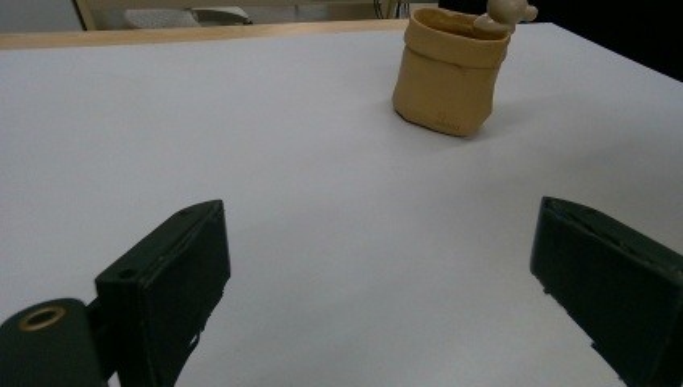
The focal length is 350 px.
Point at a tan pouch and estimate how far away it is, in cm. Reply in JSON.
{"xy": [453, 54], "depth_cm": 24.5}
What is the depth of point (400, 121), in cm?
29.5
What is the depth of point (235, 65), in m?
0.34
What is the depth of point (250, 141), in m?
0.25
